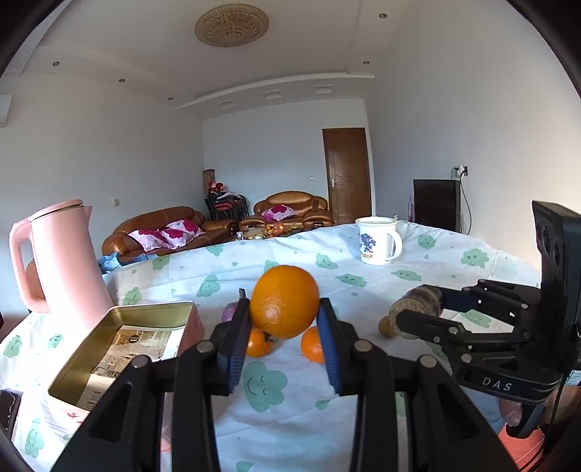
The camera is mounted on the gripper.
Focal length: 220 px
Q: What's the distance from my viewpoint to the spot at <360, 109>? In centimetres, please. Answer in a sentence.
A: The camera is 373 centimeters from the spot at <360, 109>.
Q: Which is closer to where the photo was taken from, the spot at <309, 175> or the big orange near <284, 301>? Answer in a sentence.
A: The big orange near <284, 301> is closer.
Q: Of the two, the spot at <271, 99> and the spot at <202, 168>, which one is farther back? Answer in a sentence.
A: The spot at <202, 168> is the more distant one.
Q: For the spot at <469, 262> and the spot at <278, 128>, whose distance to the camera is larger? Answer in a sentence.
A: The spot at <278, 128> is the more distant one.
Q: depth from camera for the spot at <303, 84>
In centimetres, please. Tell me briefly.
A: Close to 313 centimeters.
